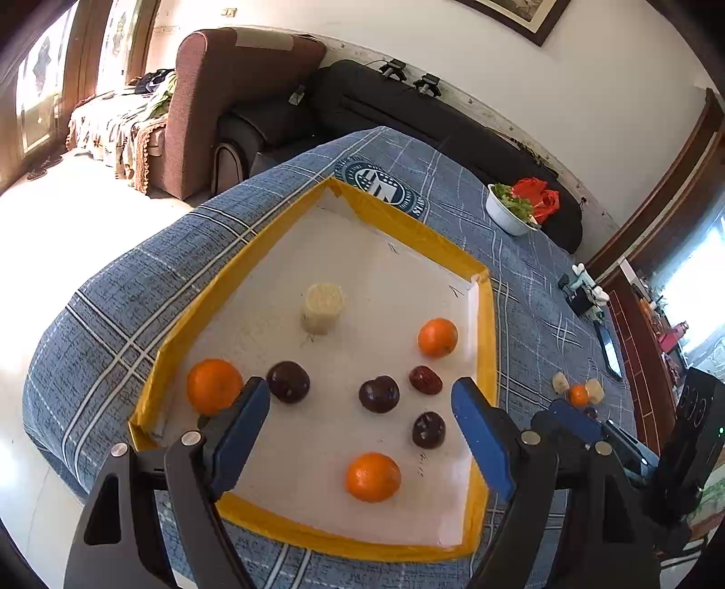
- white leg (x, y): not found
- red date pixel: (425, 378)
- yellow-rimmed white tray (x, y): (485, 317)
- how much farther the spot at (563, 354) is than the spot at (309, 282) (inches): 5
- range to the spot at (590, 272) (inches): 54
